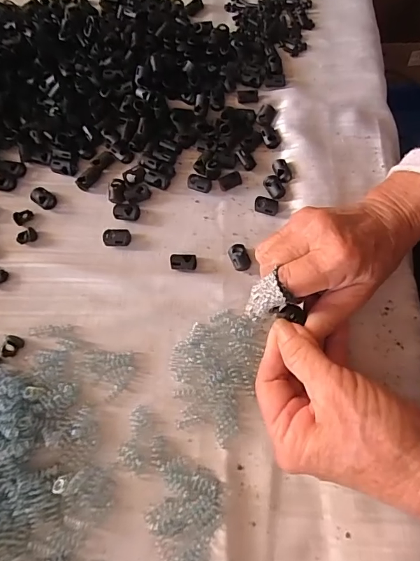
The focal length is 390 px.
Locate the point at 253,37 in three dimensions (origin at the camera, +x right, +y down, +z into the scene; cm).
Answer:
(4.2, -24.5, 35.4)

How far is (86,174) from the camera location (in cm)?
35.0

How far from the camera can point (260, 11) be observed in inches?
13.97

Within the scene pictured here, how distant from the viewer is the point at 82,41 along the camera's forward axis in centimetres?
36.6

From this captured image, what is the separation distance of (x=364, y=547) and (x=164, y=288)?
0.203 m

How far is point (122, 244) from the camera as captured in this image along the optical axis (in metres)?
0.329

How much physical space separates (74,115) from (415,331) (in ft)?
1.112

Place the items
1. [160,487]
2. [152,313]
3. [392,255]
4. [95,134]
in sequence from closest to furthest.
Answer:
[392,255] < [160,487] < [152,313] < [95,134]

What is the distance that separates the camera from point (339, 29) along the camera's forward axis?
0.339 meters

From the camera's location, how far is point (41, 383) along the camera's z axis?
0.309 m

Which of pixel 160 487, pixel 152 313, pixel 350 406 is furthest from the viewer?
pixel 152 313

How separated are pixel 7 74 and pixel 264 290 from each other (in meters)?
0.309

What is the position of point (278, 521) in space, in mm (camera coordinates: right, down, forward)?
(45, 140, 274)

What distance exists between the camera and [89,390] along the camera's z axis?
30.9 cm

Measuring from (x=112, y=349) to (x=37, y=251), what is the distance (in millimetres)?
103

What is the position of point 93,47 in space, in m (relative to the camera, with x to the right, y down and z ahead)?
(-0.110, -0.220, 0.351)

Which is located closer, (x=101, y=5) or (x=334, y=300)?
(x=334, y=300)

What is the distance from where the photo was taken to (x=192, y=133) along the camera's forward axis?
347mm

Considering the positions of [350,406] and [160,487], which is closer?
[350,406]

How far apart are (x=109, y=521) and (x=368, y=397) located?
17.8cm

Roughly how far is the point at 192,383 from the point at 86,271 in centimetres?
12.0

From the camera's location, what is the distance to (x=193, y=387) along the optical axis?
0.977 ft

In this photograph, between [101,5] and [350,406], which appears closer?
[350,406]
